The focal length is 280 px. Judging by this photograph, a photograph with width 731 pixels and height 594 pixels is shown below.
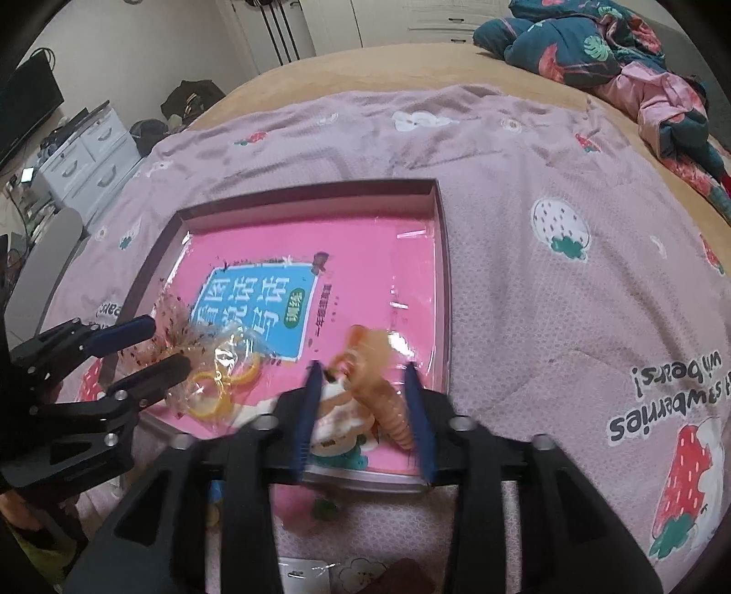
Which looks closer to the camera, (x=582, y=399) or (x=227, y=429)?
(x=582, y=399)

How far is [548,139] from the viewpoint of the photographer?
27.4 centimetres

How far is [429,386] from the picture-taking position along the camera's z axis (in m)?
0.165

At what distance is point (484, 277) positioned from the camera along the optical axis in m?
0.192

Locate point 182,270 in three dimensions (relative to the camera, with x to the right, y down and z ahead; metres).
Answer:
(-0.205, -0.034, 0.273)

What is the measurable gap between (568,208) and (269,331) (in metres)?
0.293

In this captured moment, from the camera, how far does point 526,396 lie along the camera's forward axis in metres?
0.146

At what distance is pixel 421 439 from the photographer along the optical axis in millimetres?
75

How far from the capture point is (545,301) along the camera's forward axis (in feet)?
0.560

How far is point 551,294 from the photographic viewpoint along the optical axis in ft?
0.563

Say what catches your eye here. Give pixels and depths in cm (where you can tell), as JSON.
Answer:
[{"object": "tray", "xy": [443, 274], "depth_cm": 17.9}, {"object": "ring packet", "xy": [219, 384]}, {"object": "cream clip card", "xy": [343, 421], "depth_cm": 14.4}]

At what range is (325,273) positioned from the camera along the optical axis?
0.750 ft

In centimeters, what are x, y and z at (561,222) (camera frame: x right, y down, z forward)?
(17.9, -7.1, 20.0)

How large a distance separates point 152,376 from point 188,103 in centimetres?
223.7

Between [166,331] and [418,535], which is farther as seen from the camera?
[166,331]

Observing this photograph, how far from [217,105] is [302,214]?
979 millimetres

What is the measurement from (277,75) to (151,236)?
104.2cm

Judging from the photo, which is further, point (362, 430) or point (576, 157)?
point (576, 157)
